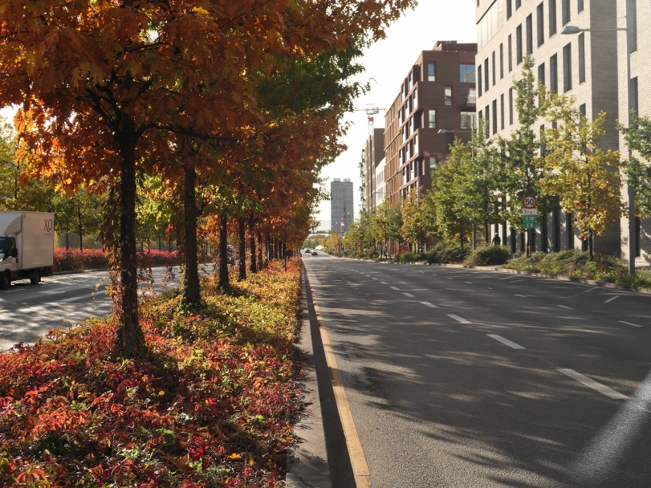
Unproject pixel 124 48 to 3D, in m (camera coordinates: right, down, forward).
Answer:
(-1.93, -1.88, 6.63)

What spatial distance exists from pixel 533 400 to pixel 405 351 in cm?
372

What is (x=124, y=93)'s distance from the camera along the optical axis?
7119mm

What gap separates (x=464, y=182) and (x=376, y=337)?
40660 millimetres

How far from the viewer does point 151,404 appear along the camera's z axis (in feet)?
19.3

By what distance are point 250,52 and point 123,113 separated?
1.58 metres

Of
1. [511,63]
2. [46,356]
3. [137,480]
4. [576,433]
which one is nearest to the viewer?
[137,480]

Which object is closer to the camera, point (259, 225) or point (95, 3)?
point (95, 3)

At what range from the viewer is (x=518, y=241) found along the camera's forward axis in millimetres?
53890

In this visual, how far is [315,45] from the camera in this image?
8.02 metres

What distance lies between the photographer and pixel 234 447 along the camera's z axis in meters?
5.20

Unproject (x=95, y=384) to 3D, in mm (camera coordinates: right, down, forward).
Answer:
(-2082, 1275, 6218)

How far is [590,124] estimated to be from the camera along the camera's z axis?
32.8 m

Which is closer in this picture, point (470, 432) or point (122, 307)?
point (470, 432)

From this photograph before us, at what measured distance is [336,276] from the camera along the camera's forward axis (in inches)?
1594

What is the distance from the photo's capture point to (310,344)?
11.3m

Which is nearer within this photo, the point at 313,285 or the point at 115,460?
the point at 115,460

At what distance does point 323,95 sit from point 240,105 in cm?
845

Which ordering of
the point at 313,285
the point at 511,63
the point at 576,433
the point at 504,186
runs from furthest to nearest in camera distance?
the point at 511,63, the point at 504,186, the point at 313,285, the point at 576,433

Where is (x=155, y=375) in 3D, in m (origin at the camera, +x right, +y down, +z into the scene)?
(-1.67, 1.29, 6.80)

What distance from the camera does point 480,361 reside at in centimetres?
984

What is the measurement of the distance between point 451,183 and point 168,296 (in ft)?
149

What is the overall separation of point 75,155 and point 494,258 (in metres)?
45.1
